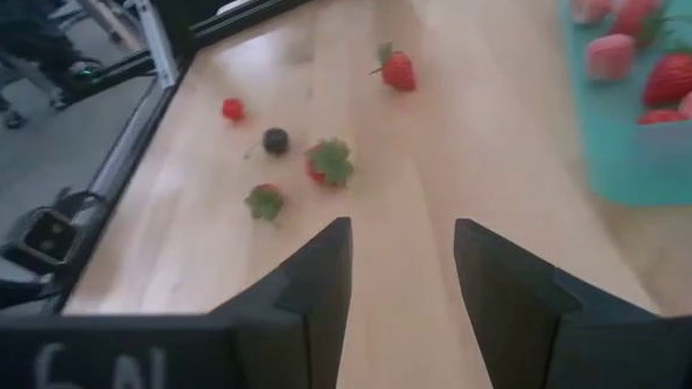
I'm trying to aim at the tupperware at column 657, row 155 — tell me the sideways and up/down shift. No need to be exact.
Answer:
The offset is 13 cm to the right and 0 cm up.
Along the gripper's forward direction, how far do the fingertips have left to the tupperware at column 657, row 155? No need to be exact.
Answer:
8 cm.
